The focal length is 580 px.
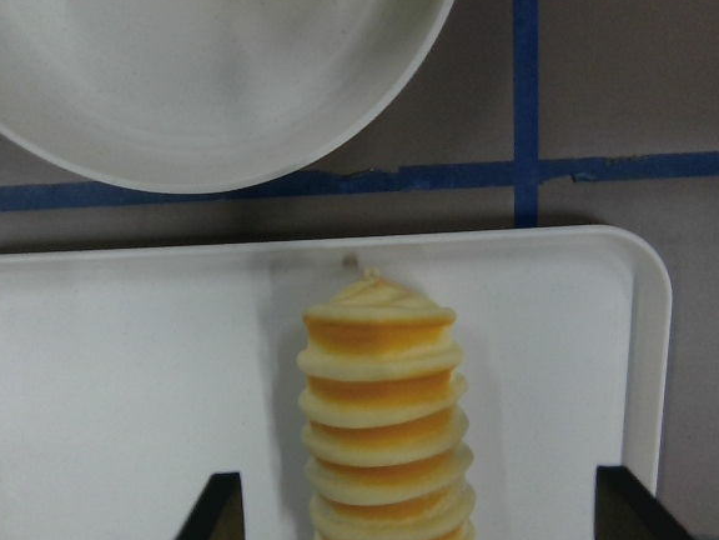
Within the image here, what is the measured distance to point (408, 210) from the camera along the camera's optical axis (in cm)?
23.7

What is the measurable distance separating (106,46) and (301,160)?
0.09 metres

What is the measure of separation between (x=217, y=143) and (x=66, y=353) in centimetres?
11.0

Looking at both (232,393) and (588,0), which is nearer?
(588,0)

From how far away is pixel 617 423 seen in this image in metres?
0.26

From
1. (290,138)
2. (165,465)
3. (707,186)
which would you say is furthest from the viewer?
(165,465)

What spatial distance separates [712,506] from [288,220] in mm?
240

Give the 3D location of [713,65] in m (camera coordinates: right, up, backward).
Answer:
(0.140, 0.081, -0.226)

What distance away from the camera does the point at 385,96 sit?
198 mm

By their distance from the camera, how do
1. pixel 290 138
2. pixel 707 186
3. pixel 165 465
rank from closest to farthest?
pixel 290 138
pixel 707 186
pixel 165 465

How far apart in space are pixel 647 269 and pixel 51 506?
277 millimetres

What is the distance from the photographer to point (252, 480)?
260 millimetres

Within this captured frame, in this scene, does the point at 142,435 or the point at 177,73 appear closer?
the point at 177,73

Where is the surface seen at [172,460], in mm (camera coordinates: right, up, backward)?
(-82, -84, -257)

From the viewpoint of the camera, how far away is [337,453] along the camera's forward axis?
215 millimetres

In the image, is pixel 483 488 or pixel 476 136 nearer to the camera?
pixel 476 136

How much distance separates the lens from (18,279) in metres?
0.24

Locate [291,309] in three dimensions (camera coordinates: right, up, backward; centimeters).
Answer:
(-2.8, -1.6, -24.3)

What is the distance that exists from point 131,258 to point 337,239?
8.3 centimetres

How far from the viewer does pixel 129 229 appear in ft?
0.77

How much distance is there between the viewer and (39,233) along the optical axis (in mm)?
235

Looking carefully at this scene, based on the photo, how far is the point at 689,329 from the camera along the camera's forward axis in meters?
0.25

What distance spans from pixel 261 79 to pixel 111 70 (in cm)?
5.5
